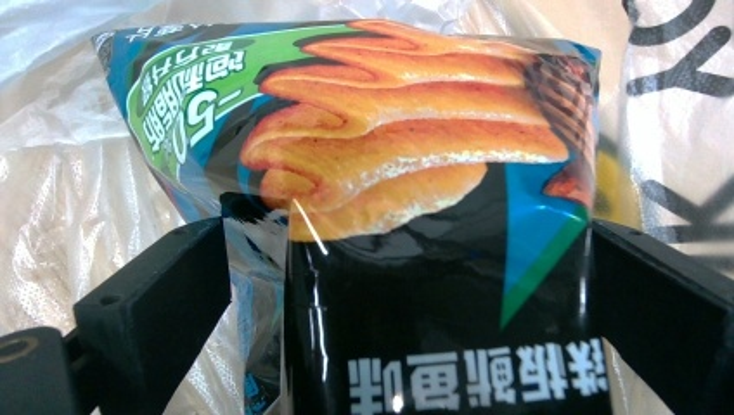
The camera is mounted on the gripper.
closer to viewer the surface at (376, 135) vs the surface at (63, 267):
the surface at (376, 135)
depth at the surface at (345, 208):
2.1 inches
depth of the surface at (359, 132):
2.4 inches
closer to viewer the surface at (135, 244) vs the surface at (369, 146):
the surface at (369, 146)
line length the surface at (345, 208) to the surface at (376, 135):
0.6 inches
